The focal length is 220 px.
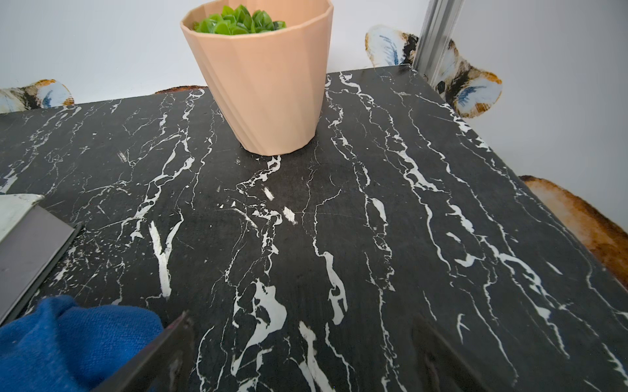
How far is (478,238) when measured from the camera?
0.19 m

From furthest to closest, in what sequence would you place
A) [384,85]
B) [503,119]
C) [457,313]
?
[384,85] > [503,119] > [457,313]

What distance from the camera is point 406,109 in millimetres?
308

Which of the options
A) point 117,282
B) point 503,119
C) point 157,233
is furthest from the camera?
point 503,119

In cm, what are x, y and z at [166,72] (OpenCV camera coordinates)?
(-24.1, -20.4, 38.2)

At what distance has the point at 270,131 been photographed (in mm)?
227

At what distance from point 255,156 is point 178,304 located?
0.16 metres

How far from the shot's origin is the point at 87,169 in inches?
10.63

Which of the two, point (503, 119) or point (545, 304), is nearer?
point (545, 304)

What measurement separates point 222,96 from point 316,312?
19.2 cm

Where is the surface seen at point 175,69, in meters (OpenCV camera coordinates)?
(-0.224, -0.208, 0.380)

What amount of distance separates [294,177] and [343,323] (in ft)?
0.46

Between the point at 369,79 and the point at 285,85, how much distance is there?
233mm

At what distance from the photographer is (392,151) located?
257mm

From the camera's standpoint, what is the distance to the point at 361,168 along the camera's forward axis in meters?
0.24

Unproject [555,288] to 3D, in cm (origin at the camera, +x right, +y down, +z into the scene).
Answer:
(18.2, 6.2, 16.0)

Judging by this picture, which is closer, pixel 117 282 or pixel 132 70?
pixel 117 282

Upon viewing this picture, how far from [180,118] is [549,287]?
43.5cm

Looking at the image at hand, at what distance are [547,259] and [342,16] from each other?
1.274 feet

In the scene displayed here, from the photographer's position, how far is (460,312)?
0.15m

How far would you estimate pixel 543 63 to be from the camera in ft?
0.79

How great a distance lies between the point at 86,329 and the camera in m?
0.12

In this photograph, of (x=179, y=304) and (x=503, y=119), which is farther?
(x=503, y=119)
